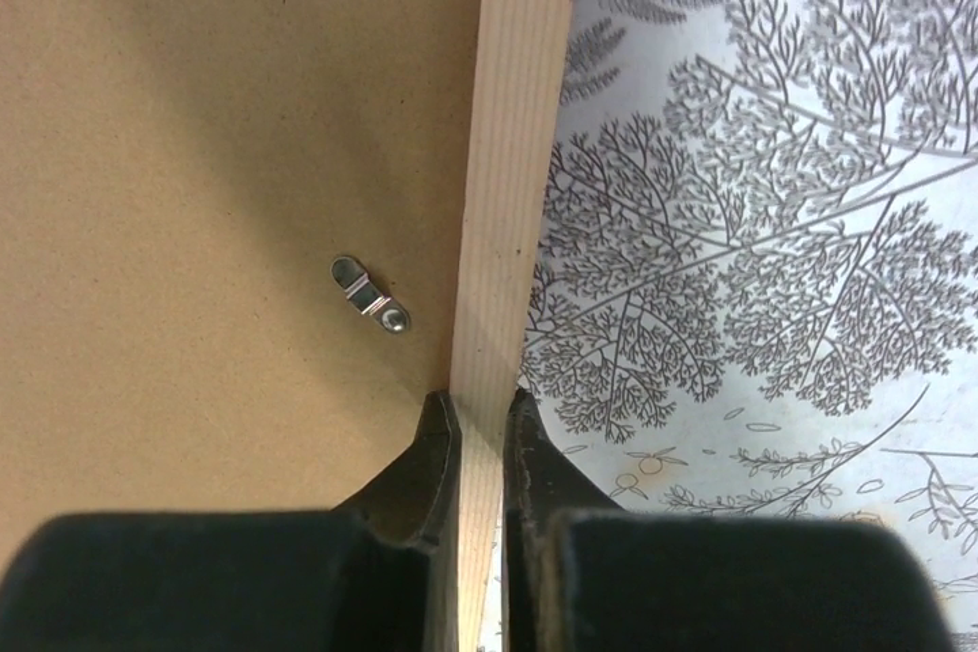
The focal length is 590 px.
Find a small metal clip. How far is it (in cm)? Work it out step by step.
Pixel: (374, 304)
Endpoints: (334, 262), (402, 332)
Apparent span = sqrt((402 - 334)**2 + (332 - 262)**2) = 98 px
True span ~ 2.4 cm
Distance from the camera = focal length * true span / apparent span = 590 * 2.4 / 98 = 14.4 cm
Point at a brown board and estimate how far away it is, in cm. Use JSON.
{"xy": [166, 148], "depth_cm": 13.4}
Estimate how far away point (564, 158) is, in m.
0.134
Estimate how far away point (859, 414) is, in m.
0.157
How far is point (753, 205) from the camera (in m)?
0.135
